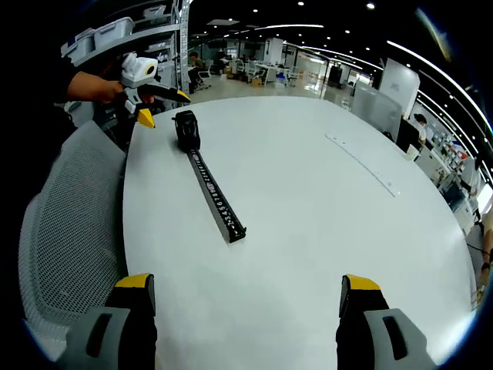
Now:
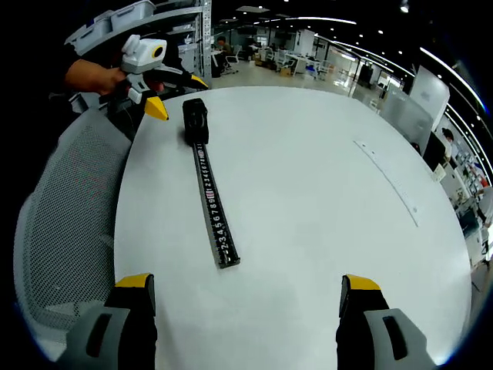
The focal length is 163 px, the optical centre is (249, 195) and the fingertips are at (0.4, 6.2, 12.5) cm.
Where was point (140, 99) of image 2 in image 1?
[134, 110]
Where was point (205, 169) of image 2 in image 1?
[202, 170]
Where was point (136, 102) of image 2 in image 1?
[131, 113]
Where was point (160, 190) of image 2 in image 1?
[163, 189]
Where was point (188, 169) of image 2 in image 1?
[186, 173]
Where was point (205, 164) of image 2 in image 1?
[201, 165]
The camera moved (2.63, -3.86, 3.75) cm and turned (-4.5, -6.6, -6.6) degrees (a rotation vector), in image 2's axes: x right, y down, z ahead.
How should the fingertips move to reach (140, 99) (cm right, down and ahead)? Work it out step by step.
Same point in image 1: (134, 110)
Lens distortion: too large to triangulate
Depth ≈ 16.8 cm
Right of the camera ≈ -16.0 cm
Down from the camera ≈ -14.1 cm
Offset = (right, down, depth) - fingertips = (-16.0, -14.1, 16.8) - (0.4, 6.2, 12.5) = (-16.4, -20.3, 4.3) cm
Would the fingertips close on that exact spot? no
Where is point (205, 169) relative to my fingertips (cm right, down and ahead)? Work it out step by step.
Same point in image 1: (202, 170)
Lens distortion: small
With the camera's turn undone = (202, 170) rotated by (4.5, 6.6, 6.6) degrees = (225, 153)
Disparity in x = 225 - 205 = 20 px
Pixels from centre = 225 - 249 = -24 px
Depth = (focal length · move right - pixels from centre · move ahead) / disparity = (163 · 2.63 - (-24) · 3.75) / 20 = (428.69 - (-90)) / 20 = 518.69 / 20 = 25.9 cm
Right of the camera ≈ -7.3 cm
Down from the camera ≈ -4.2 cm
Offset = (right, down, depth) - fingertips = (-7.3, -4.2, 25.9) - (0.4, 6.2, 12.5) = (-7.7, -10.4, 13.4) cm
Would the fingertips close on that exact spot? no
